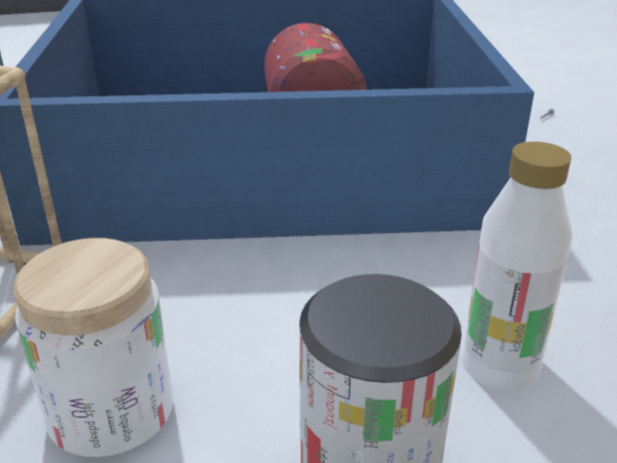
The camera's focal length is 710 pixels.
Question: What distance is there between the jar located at (95, 345) and the can located at (376, 371)?
[A] 14.2 cm [B] 4.7 cm [C] 6.8 cm [D] 9.8 cm
Answer: [A] 14.2 cm

Question: Which is the more distant of the bottle located at (519, 270) and the can located at (376, 371)?
[A] the can [B] the bottle
Answer: [B] the bottle

Question: State how much farther from the camera the spot at pixel (435, 102) is than the spot at pixel (452, 310).
[A] 7.1 cm [B] 32.0 cm [C] 19.4 cm [D] 11.8 cm
Answer: [C] 19.4 cm

Question: Of the jar located at (95, 345) and the spot at pixel (219, 208), which one is farther from the camera?
[A] the spot at pixel (219, 208) [B] the jar located at (95, 345)
Answer: [A] the spot at pixel (219, 208)

Question: Is the spot at pixel (453, 416) further back in the scene than the spot at pixel (84, 11)?
[A] Yes [B] No
Answer: [B] No

Question: Tell me how far into the scene the spot at pixel (16, 214) sits, measured from the camera.
[A] 106.6 cm [B] 204.9 cm [C] 55.4 cm
Answer: [C] 55.4 cm

Question: What is the distance between the camera and the spot at pixel (77, 430)?
[A] 37.5 cm [B] 68.2 cm [C] 123.8 cm [D] 20.7 cm
Answer: [A] 37.5 cm

